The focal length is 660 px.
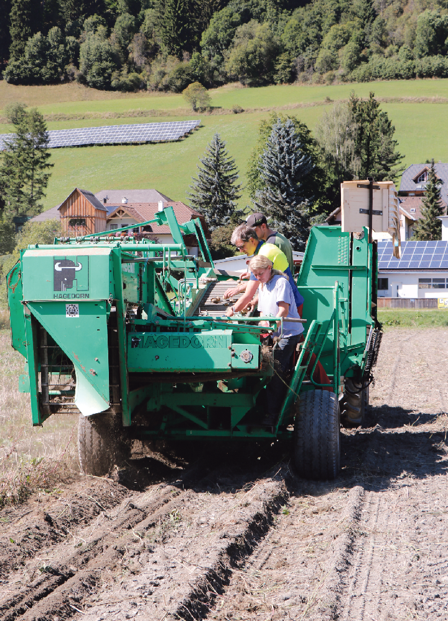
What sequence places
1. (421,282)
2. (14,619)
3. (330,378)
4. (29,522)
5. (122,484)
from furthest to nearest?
(421,282) → (330,378) → (122,484) → (29,522) → (14,619)

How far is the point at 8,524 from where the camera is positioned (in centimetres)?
516

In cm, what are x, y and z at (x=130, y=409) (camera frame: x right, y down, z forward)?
(-82, 87, 580)

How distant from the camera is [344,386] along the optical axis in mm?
8938

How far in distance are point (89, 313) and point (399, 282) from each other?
41.7 meters

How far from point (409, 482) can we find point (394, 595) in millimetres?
2600

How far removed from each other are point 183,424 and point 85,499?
1.61 m

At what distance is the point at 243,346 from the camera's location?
5.68 metres

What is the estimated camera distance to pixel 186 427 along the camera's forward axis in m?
6.84

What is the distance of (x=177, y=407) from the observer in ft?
21.4

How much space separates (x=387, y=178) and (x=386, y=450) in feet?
214

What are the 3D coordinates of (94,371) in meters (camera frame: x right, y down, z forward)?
(-1.08, 0.51, 5.52)

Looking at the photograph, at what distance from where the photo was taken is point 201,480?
6.38 metres

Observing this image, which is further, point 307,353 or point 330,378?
point 330,378

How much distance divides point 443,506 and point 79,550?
303 centimetres

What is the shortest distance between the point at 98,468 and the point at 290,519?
2.05 metres

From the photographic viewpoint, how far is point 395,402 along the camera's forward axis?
36.8ft

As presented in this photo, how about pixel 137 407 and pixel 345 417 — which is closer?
pixel 137 407

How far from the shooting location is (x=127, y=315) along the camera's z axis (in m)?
6.16

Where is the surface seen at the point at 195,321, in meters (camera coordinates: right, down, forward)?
(-0.26, 0.10, 6.05)

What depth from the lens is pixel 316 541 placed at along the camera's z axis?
192 inches

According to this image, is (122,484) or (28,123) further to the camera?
(28,123)

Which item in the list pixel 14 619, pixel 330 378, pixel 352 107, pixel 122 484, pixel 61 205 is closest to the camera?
pixel 14 619
